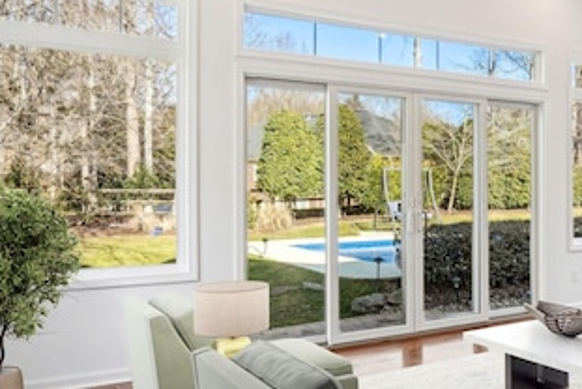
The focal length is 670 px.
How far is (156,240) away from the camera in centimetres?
502

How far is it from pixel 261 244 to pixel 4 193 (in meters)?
1.90

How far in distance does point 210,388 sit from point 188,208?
3.06 m

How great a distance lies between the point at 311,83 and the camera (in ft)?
17.9

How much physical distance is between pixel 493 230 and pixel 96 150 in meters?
3.52

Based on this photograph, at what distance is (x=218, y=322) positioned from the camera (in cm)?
270

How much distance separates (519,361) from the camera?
11.6ft

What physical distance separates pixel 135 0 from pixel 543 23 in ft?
12.5

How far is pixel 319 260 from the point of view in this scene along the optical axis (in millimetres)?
5521

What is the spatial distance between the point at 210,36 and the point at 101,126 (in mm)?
979

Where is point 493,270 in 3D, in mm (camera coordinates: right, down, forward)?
(1931, 729, 6191)

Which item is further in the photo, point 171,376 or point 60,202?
point 60,202

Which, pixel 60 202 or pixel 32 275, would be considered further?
pixel 60 202

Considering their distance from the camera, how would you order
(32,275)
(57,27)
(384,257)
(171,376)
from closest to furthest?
(171,376), (32,275), (57,27), (384,257)

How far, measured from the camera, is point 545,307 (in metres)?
3.68

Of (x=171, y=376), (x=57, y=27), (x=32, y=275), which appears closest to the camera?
(x=171, y=376)

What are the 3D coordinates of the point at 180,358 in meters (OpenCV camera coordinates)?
(-0.45, 0.69, 2.96)

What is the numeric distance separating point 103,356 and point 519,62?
14.6 feet

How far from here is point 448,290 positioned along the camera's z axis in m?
5.99

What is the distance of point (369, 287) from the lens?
5697 millimetres

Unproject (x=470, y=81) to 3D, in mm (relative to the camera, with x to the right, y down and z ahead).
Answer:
(1646, -1041, 5969)

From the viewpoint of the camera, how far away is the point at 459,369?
459cm

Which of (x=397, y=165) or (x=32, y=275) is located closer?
(x=32, y=275)
